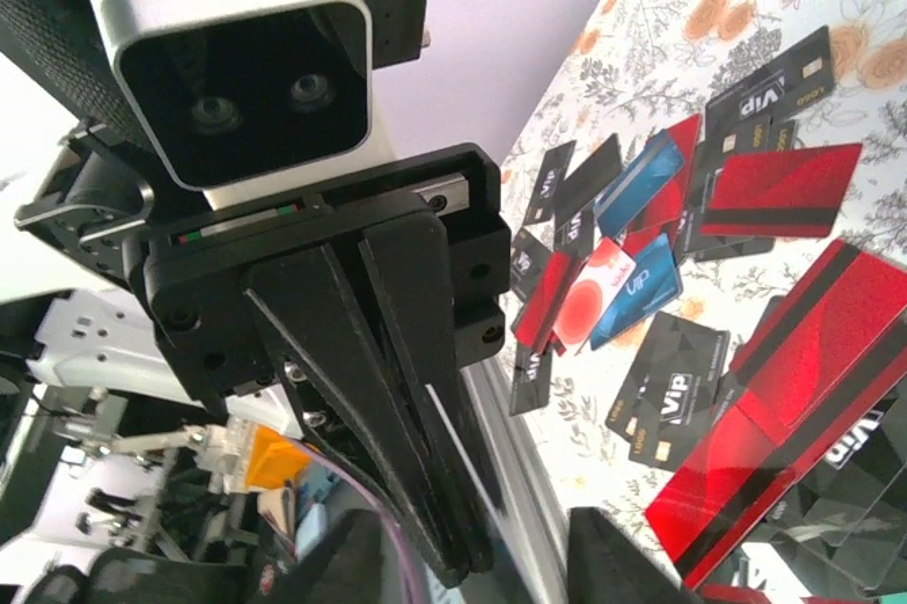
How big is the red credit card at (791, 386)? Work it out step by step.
Physical size: about 17.9 cm
Opposite edges: (654, 528), (903, 272)
Size in the image = sqrt((903 - 654)^2 + (528 - 272)^2) = 357 px
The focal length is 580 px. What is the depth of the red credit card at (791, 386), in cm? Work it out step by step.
Distance = focal length * physical size / size in the image = 580 * 17.9 / 357 = 29.1 cm
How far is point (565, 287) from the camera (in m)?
0.489
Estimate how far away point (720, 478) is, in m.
0.303
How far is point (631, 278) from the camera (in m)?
0.418
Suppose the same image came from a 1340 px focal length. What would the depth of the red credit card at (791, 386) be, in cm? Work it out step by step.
Distance = focal length * physical size / size in the image = 1340 * 17.9 / 357 = 67.2 cm
